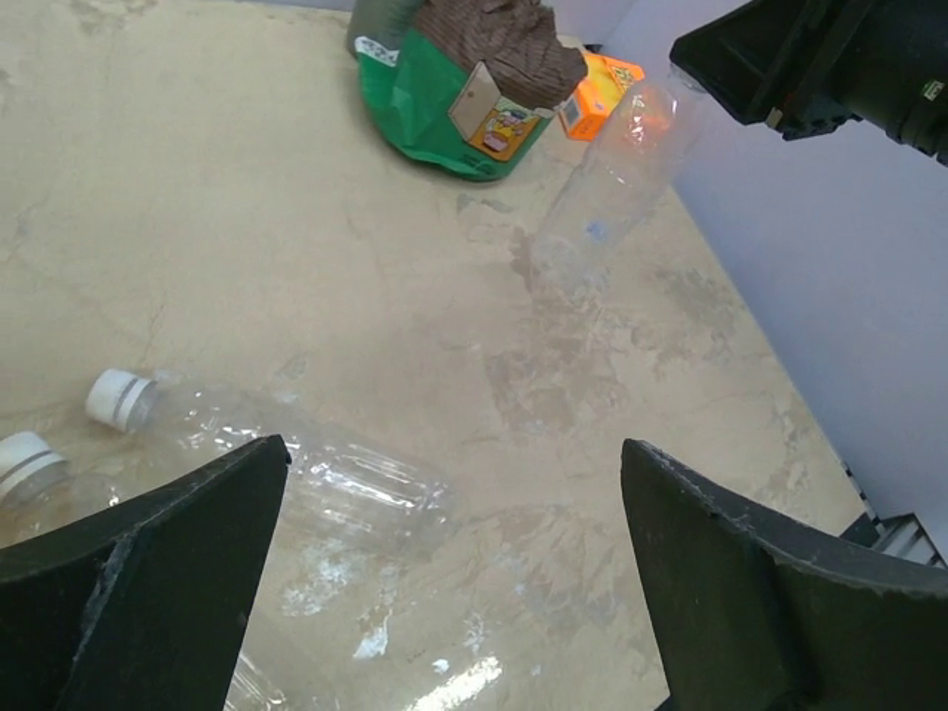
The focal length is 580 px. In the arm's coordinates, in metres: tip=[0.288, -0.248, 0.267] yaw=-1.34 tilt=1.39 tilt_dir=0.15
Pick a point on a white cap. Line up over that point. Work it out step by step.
White cap: pixel (24, 452)
Spot straight below the gripper: (290, 592)
Error right in the image ≈ -0.143 m
Error up in the image ≈ 0.048 m
Image right, in the arm's axes = (cos(yaw), sin(yaw)) = (cos(-1.34), sin(-1.34)) = (0.229, -0.973)
Image up, in the arm's axes = (-sin(yaw), cos(yaw)) = (0.973, 0.229)
Move = error right × image right + error up × image up = -0.143 × (0.229, -0.973) + 0.048 × (0.973, 0.229) = (0.014, 0.150) m
Goal = tip + move = (0.288, -0.248) + (0.014, 0.150) = (0.302, -0.098) m
Length of the move = √(0.014² + 0.150²) = 0.151 m
Lined up before moving (within 0.02 m)? 0.151 ≥ 0.02, so no
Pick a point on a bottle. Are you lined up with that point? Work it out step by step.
Bottle: pixel (637, 154)
Spot straight below the gripper: (290, 592)
Error right in the image ≈ 0.164 m
Error up in the image ≈ 0.273 m
Image right, in the arm's axes = (cos(yaw), sin(yaw)) = (cos(-1.34), sin(-1.34)) = (0.229, -0.973)
Image up, in the arm's axes = (-sin(yaw), cos(yaw)) = (0.973, 0.229)
Move = error right × image right + error up × image up = 0.164 × (0.229, -0.973) + 0.273 × (0.973, 0.229) = (0.303, -0.097) m
Goal = tip + move = (0.288, -0.248) + (0.303, -0.097) = (0.591, -0.345) m
Length of the move = √(0.303² + (-0.097)²) = 0.318 m
Lined up (within 0.02 m)? 0.318 ≥ 0.02, so no
